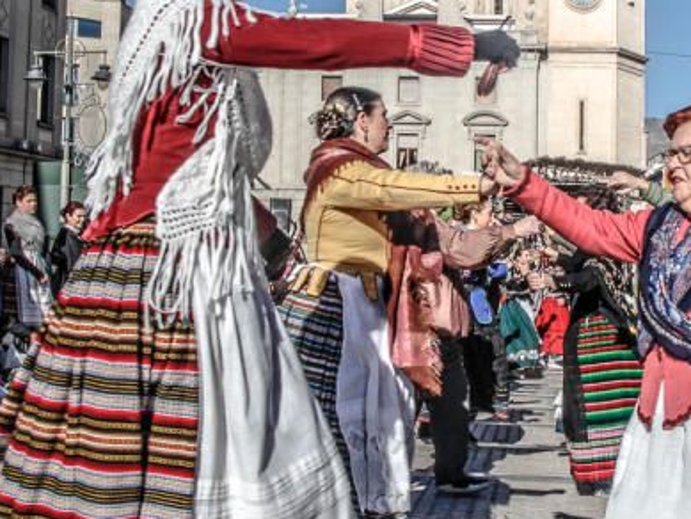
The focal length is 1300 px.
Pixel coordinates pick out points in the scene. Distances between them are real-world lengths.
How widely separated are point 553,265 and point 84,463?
16.0 ft

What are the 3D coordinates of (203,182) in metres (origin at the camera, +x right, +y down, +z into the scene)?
(-0.37, -0.21, 3.47)

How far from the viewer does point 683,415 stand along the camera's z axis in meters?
3.64

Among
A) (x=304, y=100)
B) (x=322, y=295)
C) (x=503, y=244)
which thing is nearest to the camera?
(x=322, y=295)

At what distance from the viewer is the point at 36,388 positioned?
338cm

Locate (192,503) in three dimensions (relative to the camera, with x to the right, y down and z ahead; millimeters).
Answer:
(-365, 590, 3270)

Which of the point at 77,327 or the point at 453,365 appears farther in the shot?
the point at 453,365

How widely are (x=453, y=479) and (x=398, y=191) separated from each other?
3539 mm

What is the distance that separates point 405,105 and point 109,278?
6053 cm

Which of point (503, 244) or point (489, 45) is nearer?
point (489, 45)

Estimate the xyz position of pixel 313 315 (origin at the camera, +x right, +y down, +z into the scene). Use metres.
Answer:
(-0.11, 0.20, 4.79)

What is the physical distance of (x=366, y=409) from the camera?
194 inches

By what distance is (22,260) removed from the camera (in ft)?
38.4

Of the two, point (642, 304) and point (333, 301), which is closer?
point (642, 304)

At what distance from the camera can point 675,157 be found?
3.92 metres

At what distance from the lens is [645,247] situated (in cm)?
397

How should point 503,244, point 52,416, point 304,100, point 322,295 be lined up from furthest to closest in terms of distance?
point 304,100 > point 503,244 > point 322,295 > point 52,416

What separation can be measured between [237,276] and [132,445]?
0.50m

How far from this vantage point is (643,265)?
393 cm

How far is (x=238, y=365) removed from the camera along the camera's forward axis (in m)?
3.37

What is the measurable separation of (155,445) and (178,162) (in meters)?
0.74

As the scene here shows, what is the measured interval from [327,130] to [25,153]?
102 ft

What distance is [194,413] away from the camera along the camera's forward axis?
3.28 metres
